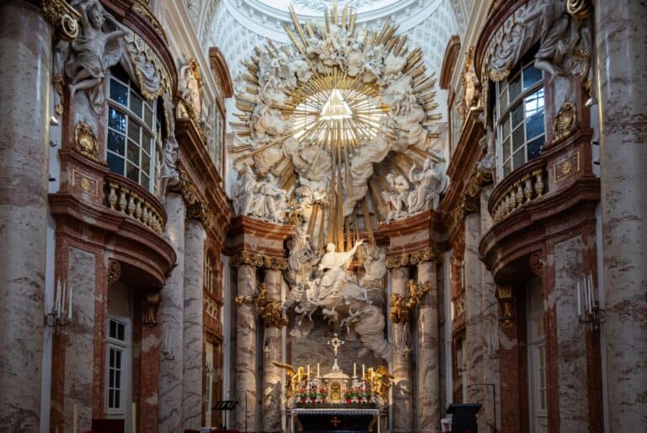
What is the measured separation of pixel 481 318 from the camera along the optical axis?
2112 centimetres

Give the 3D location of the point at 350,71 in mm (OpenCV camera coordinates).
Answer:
(887, -4857, 29797)

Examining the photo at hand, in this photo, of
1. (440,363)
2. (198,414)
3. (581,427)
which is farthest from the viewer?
(440,363)

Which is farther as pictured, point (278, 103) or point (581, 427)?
point (278, 103)

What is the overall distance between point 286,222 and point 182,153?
311 inches

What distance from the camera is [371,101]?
30.1 metres

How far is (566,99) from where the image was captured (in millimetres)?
14922

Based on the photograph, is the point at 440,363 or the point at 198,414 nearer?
the point at 198,414

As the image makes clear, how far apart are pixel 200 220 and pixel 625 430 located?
13.5m

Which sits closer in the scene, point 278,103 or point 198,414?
point 198,414

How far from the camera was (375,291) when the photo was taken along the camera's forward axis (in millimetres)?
29016

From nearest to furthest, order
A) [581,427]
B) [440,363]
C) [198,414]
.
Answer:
[581,427] < [198,414] < [440,363]

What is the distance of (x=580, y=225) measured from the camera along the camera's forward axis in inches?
558

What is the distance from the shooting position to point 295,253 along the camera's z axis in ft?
95.3

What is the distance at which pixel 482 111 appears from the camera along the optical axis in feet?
64.1

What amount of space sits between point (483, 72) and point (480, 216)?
13.1ft

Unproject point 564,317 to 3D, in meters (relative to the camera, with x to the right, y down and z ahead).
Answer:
(3.88, 1.62, 14.38)

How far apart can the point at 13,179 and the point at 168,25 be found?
969cm

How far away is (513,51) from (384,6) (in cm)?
1405

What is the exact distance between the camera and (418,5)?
1147 inches

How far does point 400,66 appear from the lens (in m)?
29.2

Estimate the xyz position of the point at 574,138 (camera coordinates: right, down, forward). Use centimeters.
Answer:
(401, -125, 1427)

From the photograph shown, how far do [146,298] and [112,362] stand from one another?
64.0 inches
